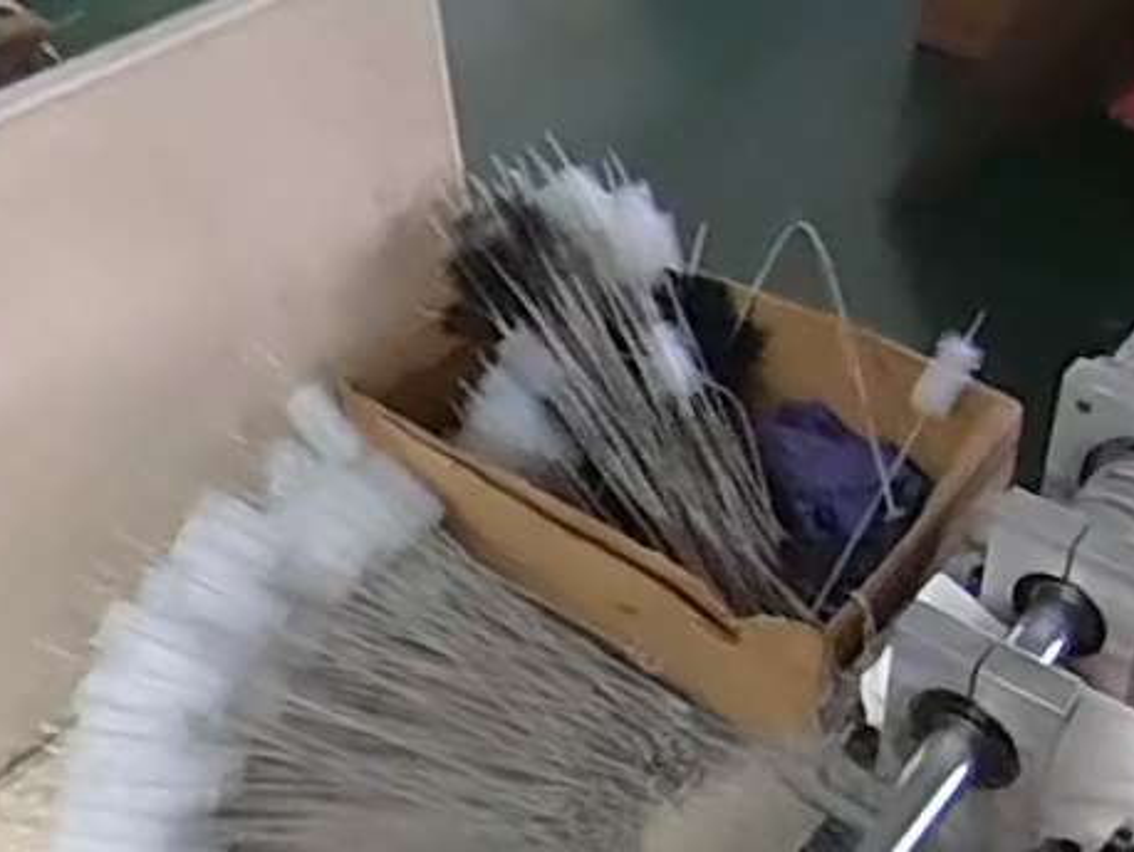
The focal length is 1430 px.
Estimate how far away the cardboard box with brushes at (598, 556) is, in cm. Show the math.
Edge pixels: (391, 342), (870, 643)
Physical size: about 27.1 cm
Size in pixels = sqrt((870 - 391)^2 + (643 - 342)^2) = 566 px
Depth = focal length * physical size / size in pixels = 1430 * 27.1 / 566 = 68.5 cm
